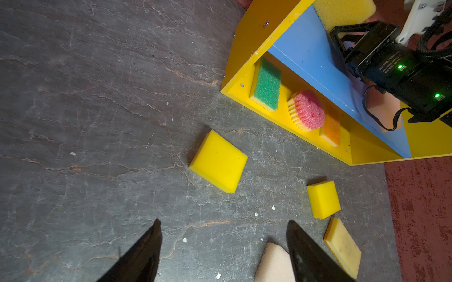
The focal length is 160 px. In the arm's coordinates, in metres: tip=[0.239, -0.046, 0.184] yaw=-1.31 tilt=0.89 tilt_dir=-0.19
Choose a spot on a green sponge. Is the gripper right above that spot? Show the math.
Green sponge: at (266, 85)
Spot straight below the gripper: (166, 208)
Error right in the image ≈ 0.193 m
Error up in the image ≈ 0.247 m
Image right, in the arm's axes = (cos(yaw), sin(yaw)) = (cos(-1.31), sin(-1.31)) = (0.258, -0.966)
Image up, in the arm's axes = (-sin(yaw), cos(yaw)) = (0.966, 0.258)
Move = error right × image right + error up × image up = 0.193 × (0.258, -0.966) + 0.247 × (0.966, 0.258) = (0.288, -0.123) m
Goal = tip + move = (0.239, -0.046) + (0.288, -0.123) = (0.527, -0.169) m
Length of the move = √(0.288² + (-0.123)²) = 0.313 m
Lined up (within 0.02 m)? 0.313 ≥ 0.02, so no
